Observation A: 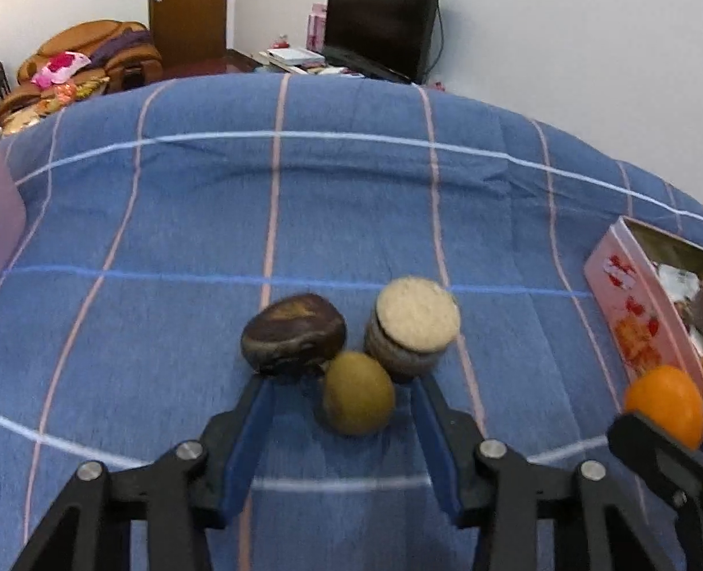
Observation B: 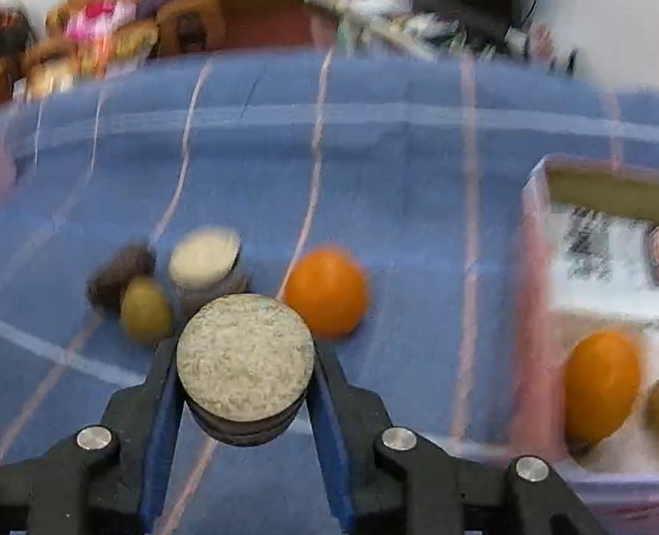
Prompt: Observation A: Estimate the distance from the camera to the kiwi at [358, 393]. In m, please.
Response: 0.109

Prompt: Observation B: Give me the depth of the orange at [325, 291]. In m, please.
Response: 0.183

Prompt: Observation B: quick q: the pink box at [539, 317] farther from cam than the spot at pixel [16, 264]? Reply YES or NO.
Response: NO.

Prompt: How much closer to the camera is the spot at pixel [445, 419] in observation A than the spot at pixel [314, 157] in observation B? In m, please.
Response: 0.170

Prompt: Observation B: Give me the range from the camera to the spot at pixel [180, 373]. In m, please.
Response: 0.099

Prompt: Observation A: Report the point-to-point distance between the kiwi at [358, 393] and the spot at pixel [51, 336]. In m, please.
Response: 0.145

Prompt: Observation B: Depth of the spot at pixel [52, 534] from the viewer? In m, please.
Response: 0.047

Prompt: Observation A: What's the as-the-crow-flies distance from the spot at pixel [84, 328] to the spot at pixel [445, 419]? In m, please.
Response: 0.156

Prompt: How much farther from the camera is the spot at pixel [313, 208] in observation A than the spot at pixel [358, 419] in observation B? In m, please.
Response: 0.100

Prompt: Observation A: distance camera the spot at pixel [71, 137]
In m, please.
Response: 0.175

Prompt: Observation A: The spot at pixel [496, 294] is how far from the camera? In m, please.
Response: 0.178

